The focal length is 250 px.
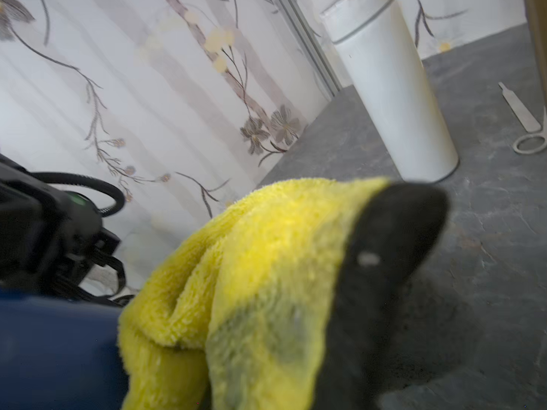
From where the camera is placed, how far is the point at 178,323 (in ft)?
0.229

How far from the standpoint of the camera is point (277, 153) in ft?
2.496

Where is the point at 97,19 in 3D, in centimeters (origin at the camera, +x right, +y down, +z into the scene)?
(-39.2, -38.5, 52.0)

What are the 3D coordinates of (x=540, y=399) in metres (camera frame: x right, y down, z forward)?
(0.162, 0.112, 0.172)

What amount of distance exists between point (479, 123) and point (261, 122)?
1.630 ft

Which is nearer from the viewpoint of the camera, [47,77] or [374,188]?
[374,188]

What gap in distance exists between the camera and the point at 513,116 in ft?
1.077

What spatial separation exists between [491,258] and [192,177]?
603mm

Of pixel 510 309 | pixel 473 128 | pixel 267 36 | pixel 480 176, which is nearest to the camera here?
pixel 510 309

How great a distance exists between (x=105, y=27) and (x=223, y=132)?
0.339m

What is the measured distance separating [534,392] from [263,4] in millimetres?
824

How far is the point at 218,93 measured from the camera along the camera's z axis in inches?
26.10

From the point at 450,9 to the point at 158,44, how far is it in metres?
0.628

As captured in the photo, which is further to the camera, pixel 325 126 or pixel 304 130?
pixel 304 130

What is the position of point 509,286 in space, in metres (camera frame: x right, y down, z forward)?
(0.185, 0.060, 0.218)

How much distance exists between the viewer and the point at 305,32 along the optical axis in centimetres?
74.2

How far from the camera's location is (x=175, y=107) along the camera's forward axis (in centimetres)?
62.1

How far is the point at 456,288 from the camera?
9.43 inches

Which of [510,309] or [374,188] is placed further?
[510,309]

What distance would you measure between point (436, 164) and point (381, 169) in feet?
0.327

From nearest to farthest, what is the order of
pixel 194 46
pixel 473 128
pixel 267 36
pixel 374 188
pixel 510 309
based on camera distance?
pixel 374 188 → pixel 510 309 → pixel 473 128 → pixel 194 46 → pixel 267 36

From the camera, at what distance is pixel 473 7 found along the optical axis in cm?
49.8

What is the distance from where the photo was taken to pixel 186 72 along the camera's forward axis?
62.1 cm
